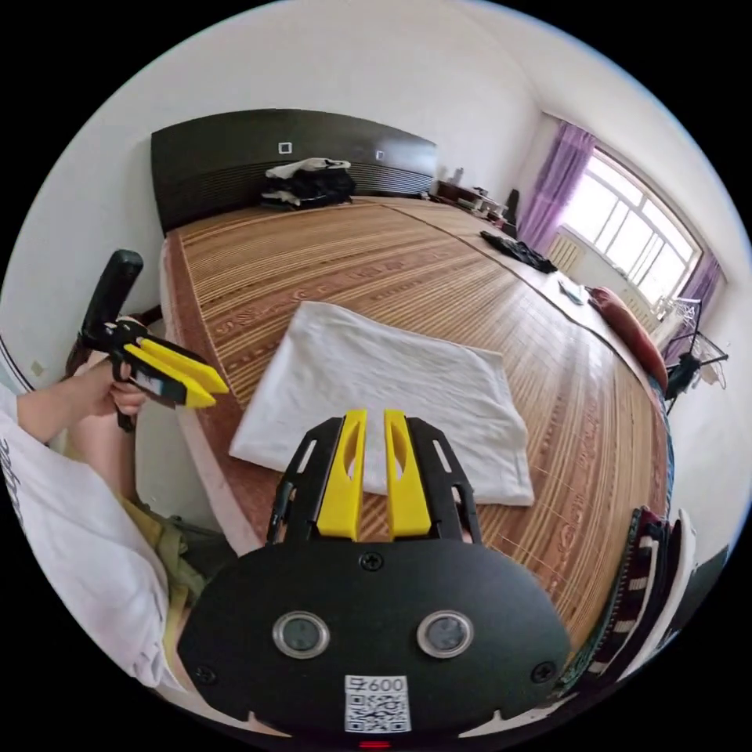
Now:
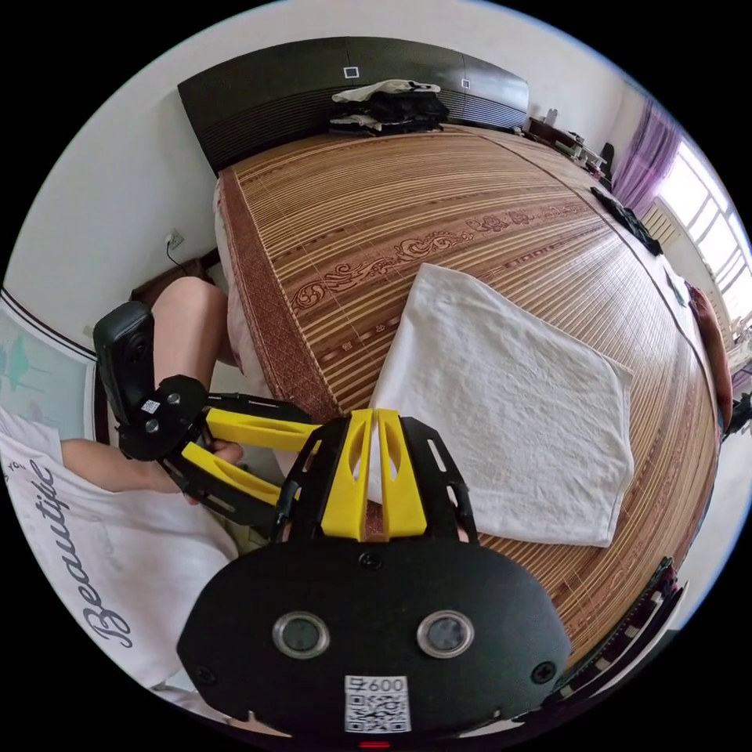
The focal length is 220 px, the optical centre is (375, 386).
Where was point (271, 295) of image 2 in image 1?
[197, 330]
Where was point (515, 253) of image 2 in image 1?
[382, 290]
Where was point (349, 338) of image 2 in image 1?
[247, 354]
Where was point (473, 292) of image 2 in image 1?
[336, 315]
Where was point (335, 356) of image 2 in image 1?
[237, 366]
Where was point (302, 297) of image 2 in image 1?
[219, 329]
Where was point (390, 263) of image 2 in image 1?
[283, 305]
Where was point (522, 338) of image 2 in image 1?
[377, 341]
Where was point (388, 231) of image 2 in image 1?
[286, 284]
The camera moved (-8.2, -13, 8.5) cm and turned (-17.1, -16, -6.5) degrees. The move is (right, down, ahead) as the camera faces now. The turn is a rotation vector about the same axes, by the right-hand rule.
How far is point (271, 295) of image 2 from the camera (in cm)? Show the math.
Same point in image 1: (197, 330)
Lens distortion: too large to triangulate
Depth by eye ≈ 31.7 cm
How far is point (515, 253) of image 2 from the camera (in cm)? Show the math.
Same point in image 1: (382, 290)
Lens distortion: too large to triangulate
Depth by eye ≈ 34.0 cm
